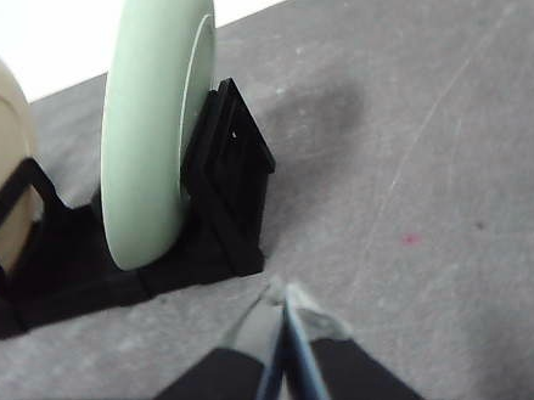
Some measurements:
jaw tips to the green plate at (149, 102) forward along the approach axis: 13.3 centimeters
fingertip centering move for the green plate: 6.2 centimeters left, then 2.0 centimeters up
